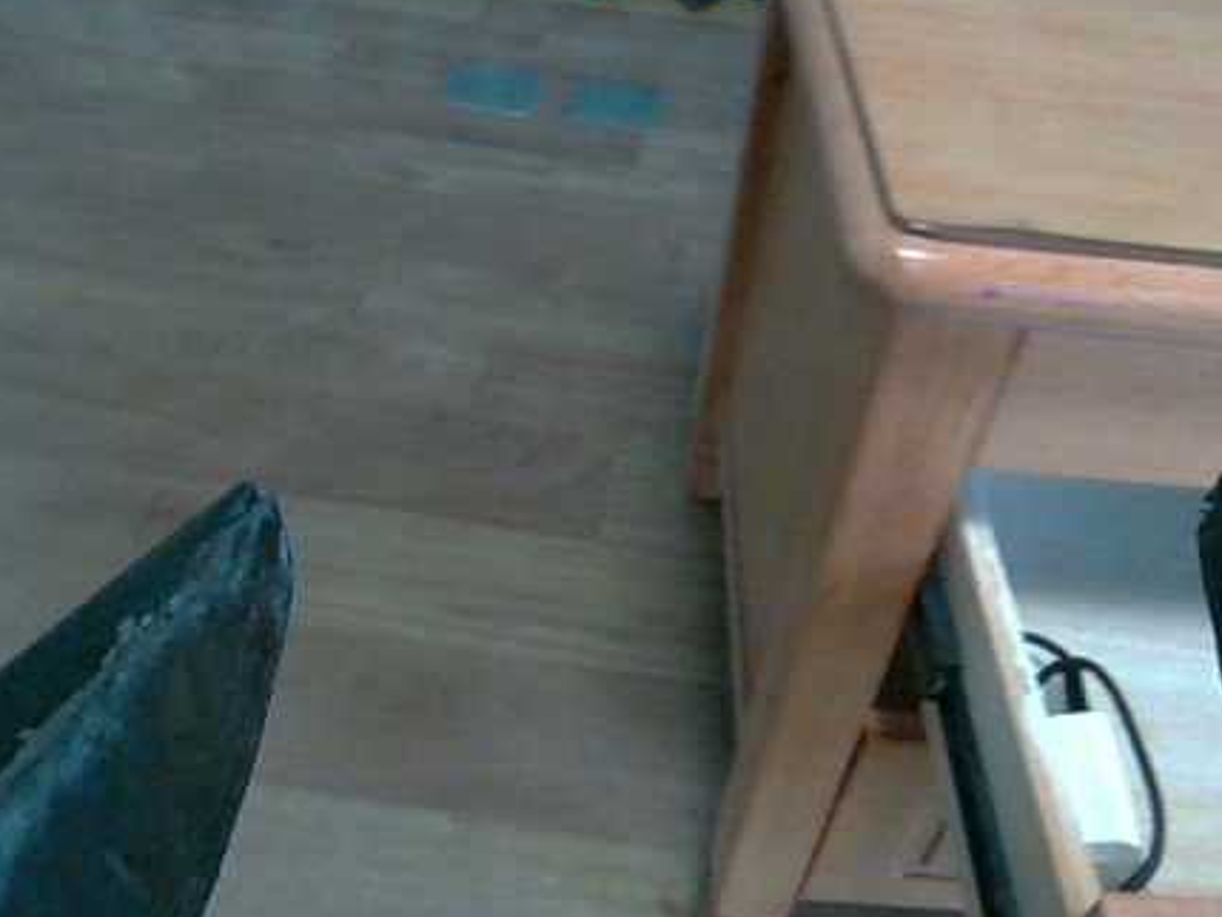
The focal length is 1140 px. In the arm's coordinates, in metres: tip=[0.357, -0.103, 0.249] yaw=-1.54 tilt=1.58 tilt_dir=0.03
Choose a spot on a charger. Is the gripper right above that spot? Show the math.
Charger: pixel (1100, 801)
Where the gripper would land: below the image
Offset right in the image ≈ 0.167 m
Offset up in the image ≈ 0.150 m
Image right, in the arm's axes = (cos(yaw), sin(yaw)) = (cos(-1.54), sin(-1.54)) = (0.031, -1.000)
Image up, in the arm's axes = (-sin(yaw), cos(yaw)) = (1.000, 0.031)
Move = offset right × image right + offset up × image up = 0.167 × (0.031, -1.000) + 0.150 × (1.000, 0.031) = (0.155, -0.162) m
New position = tip + move = (0.357, -0.103) + (0.155, -0.162) = (0.512, -0.265) m
Distance to move = √(0.155² + (-0.162)²) = 0.224 m
Lined up (within 0.02 m)? 0.224 ≥ 0.02, so no
